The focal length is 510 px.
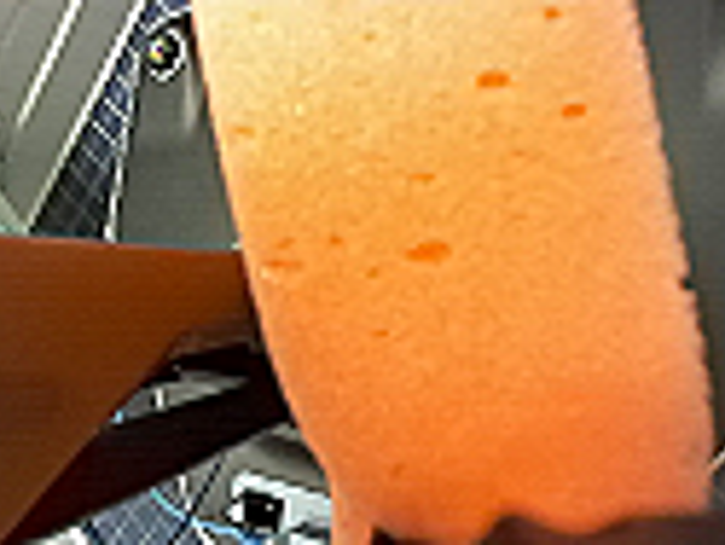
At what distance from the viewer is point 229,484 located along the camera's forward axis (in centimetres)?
45.9

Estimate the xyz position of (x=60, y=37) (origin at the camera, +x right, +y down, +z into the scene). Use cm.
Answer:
(-51.3, -40.0, 84.8)

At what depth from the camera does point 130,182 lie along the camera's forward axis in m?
0.555

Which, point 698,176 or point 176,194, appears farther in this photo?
point 176,194

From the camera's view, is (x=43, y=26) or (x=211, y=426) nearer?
(x=211, y=426)

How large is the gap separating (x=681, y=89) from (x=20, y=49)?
0.955 m

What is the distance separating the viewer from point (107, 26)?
2.892 ft

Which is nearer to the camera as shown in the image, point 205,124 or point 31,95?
point 205,124

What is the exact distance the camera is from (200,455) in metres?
0.171

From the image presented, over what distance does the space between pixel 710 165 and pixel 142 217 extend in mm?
513

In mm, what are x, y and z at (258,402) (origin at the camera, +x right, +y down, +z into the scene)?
(-41, 52, 199)

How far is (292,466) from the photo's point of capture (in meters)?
0.434

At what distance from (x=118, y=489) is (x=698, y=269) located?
36.3cm

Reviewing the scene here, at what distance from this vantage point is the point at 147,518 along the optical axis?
3.071 feet

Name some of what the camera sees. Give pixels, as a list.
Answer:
- orange-red sponge (461, 263)

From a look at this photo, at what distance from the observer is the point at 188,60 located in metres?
0.534

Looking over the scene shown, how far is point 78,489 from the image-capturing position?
13.2cm

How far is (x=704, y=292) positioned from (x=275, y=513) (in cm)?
37.2
